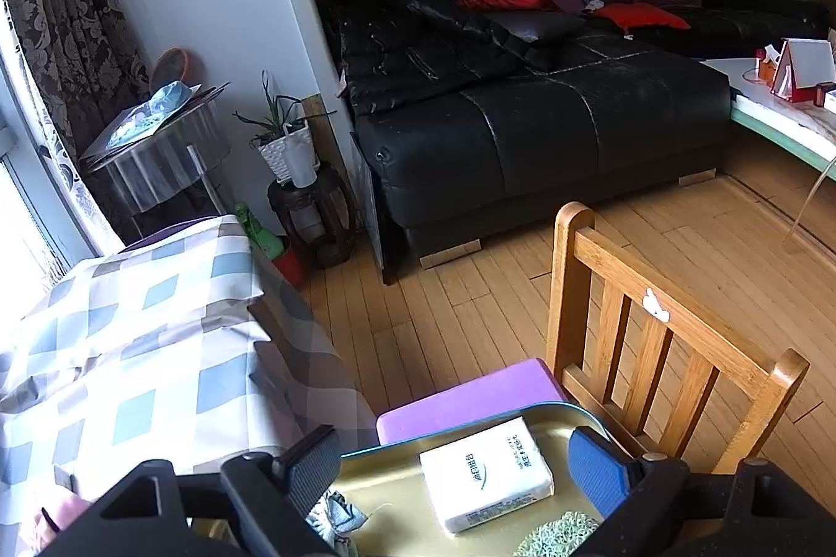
In this photo, the way the small white box at pixel (477, 478) must go, left or right, to reach the blue-and-brown checked cloth at pixel (178, 349) is left.
The blue-and-brown checked cloth at pixel (178, 349) is the target; the vertical direction the small white box at pixel (477, 478) needs to travel in the image is up.
The gold metal tray at pixel (381, 481) is placed, relative to the blue-and-brown checked cloth at pixel (178, 349), to the right in this shot.
The gold metal tray at pixel (381, 481) is the target; the vertical direction the blue-and-brown checked cloth at pixel (178, 349) needs to travel in the image is down.
the depth move for the blue-and-brown checked cloth at pixel (178, 349) to reach the gold metal tray at pixel (381, 481), relative to the camera, is closer
